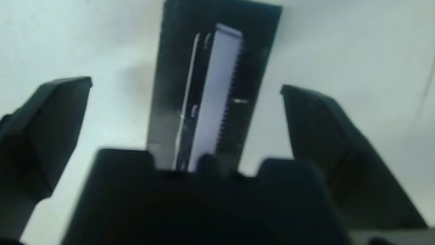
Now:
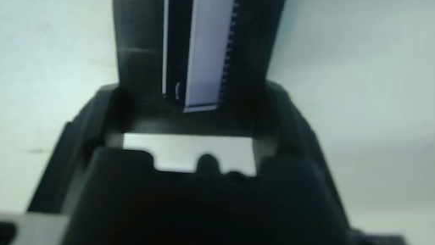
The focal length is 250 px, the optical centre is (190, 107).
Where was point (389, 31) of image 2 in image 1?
[323, 66]
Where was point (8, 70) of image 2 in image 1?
[75, 154]
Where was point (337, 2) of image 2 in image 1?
[274, 60]
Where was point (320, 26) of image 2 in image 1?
[268, 77]
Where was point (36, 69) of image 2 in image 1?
[92, 149]
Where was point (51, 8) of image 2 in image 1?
[95, 111]
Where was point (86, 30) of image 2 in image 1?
[118, 119]
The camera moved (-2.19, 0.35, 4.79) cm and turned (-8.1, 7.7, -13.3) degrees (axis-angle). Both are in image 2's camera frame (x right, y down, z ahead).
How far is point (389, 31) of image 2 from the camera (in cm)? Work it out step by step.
In image 1: (323, 66)
Lens distortion: small
With the camera's turn undone = (323, 66) rotated by (8.1, -7.7, 13.3) degrees = (295, 60)
Disparity in x = 295 - 389 = -94 px
Pixels from centre = 295 - 190 = 105 px
Depth = (focal length * move right - pixels from centre * move ahead) / disparity = (250 * (-2.19) - 105 * 4.79) / (-94) = (-547.5 - 502.95) / (-94) = -1050.45 / (-94) = 11.2 cm
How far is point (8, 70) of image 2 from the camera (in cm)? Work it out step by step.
In image 1: (75, 154)
Lens distortion: small
With the camera's turn undone = (75, 154) rotated by (8.1, -7.7, 13.3) degrees = (29, 87)
Disparity in x = 29 - 8 = 21 px
Pixels from centre = 29 - 190 = -161 px
Depth = (focal length * move right - pixels from centre * move ahead) / disparity = (250 * (-2.19) - (-161) * 4.79) / 21 = (-547.5 - (-771.19)) / 21 = 223.69 / 21 = 10.7 cm
